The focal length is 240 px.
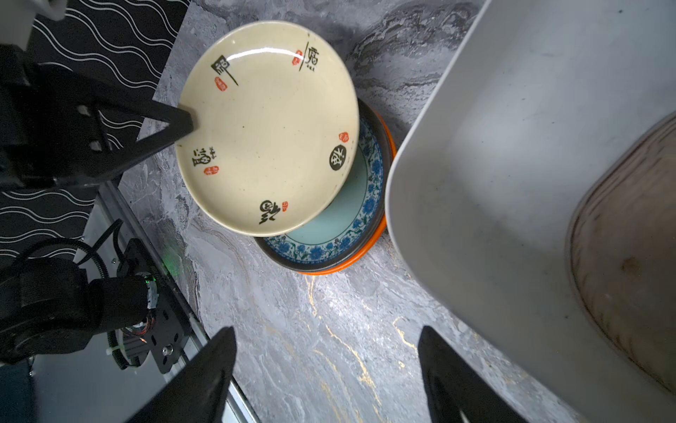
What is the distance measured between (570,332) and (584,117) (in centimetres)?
12.0

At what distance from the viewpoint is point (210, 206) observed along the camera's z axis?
0.193 meters

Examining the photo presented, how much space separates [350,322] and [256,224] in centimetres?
11.2

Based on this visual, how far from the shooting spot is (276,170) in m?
0.195

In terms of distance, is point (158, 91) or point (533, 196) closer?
point (533, 196)

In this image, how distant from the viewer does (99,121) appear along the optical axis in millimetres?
162

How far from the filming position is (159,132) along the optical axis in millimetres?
180

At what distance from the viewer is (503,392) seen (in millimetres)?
151

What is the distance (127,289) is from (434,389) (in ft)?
1.224

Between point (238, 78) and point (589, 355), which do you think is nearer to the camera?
point (589, 355)

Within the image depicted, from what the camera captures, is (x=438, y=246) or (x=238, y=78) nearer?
(x=438, y=246)

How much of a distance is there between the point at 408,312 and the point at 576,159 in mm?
143

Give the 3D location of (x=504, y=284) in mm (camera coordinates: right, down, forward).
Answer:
(115, 48, 153)

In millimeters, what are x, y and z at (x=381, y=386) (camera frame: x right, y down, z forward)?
(44, 134, 186)

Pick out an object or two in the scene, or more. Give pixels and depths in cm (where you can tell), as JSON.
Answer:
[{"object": "pale yellow plate", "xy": [267, 128], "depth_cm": 19.7}, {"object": "plastic bin", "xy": [475, 183], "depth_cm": 16.9}, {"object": "brownish bowl", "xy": [629, 256]}]

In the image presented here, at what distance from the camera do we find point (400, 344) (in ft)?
0.602

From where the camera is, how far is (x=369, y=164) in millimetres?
195

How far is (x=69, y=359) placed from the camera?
453 millimetres
